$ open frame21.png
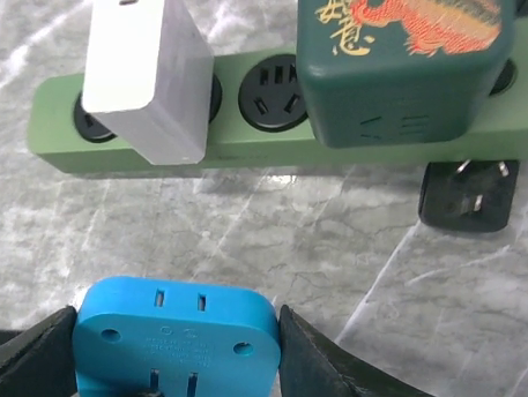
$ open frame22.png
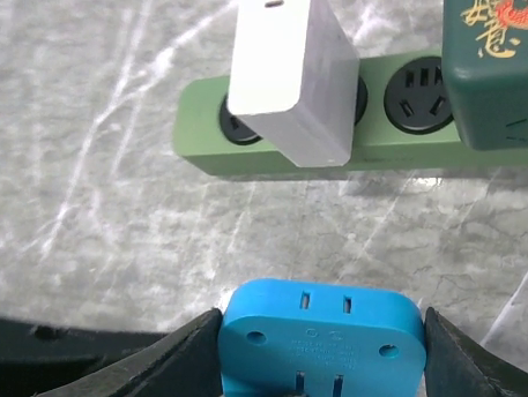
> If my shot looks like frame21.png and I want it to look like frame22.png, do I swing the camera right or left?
left
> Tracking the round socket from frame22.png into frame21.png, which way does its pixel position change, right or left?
left
